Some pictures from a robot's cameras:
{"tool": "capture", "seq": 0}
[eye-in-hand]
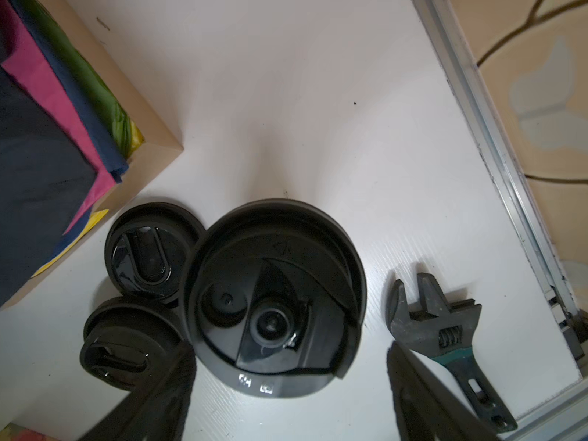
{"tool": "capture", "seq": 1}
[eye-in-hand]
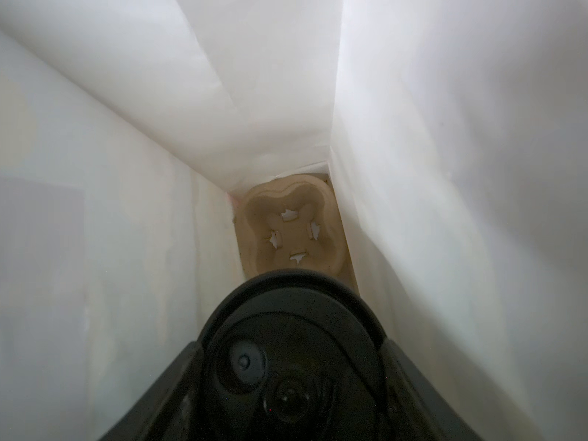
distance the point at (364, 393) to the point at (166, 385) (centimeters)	5.7
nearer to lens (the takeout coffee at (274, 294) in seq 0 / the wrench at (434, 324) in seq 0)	takeout coffee
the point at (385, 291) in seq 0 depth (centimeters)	23.7
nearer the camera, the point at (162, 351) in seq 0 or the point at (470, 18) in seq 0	point at (162, 351) in seq 0
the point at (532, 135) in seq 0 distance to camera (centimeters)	24.8
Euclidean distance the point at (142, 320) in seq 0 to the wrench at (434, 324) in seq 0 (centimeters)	25.0
